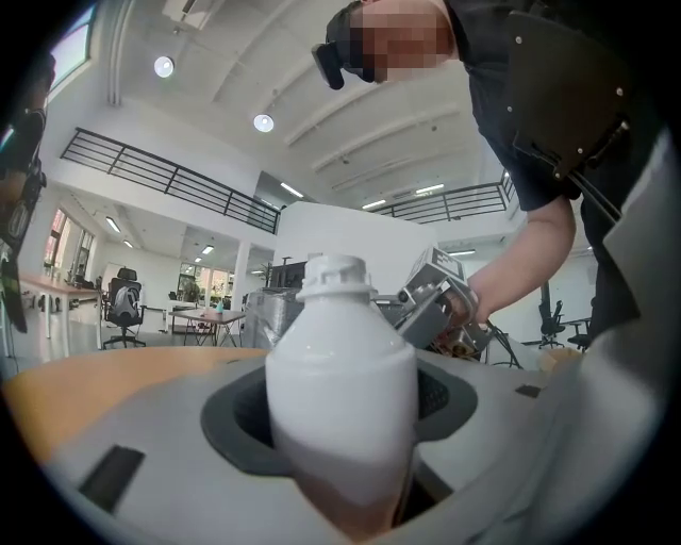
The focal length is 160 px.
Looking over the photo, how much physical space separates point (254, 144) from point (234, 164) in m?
1.29

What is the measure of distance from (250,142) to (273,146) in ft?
3.49

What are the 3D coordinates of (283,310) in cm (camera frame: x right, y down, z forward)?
(-57.9, 42.3, 155.9)

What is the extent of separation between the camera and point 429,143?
5.14 meters

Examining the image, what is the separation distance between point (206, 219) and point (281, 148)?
4.62m

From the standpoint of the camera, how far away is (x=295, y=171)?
22.098 feet

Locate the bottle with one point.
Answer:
(338,362)

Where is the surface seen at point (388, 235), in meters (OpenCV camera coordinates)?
(1.044, -0.714, 3.314)

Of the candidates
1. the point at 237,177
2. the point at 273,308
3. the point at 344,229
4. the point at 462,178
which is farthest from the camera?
the point at 462,178

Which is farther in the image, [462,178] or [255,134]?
[462,178]

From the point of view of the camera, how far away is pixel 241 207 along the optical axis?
16.291ft

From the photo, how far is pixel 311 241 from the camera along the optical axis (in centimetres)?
465.0

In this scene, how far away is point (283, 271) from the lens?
4.18m

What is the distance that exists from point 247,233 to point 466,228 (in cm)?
704.7

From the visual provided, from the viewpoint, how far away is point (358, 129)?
204.04 inches

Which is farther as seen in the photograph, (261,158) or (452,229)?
(261,158)

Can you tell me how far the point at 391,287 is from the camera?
120.78 inches

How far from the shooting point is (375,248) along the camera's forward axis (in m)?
3.43
